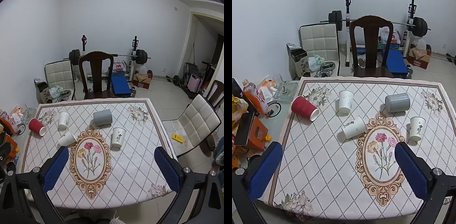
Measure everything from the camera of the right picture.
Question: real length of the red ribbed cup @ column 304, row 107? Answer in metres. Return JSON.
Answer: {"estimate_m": 0.113}

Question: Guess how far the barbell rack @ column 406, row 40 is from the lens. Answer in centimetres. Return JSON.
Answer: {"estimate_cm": 175.7}

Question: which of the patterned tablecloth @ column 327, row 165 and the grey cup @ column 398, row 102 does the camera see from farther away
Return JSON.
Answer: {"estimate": "grey cup"}

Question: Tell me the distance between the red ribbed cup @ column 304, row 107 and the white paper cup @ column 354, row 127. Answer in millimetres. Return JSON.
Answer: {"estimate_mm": 207}

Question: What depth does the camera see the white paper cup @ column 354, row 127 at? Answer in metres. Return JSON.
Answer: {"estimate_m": 0.457}

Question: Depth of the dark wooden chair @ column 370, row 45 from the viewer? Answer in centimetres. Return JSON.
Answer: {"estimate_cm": 109.4}

